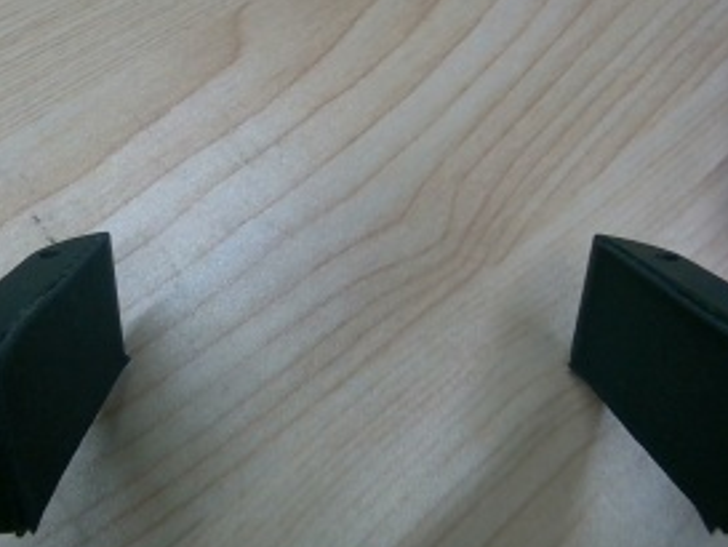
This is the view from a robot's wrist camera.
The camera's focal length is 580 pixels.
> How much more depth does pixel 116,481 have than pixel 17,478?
Roughly 2.9 cm.
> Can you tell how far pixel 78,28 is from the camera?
Roughly 12.8 cm from the viewpoint.
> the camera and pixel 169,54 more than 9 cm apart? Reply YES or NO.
YES
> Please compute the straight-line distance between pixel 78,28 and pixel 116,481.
They're about 10.3 cm apart.
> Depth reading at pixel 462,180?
It's roughly 11.9 cm from the lens.
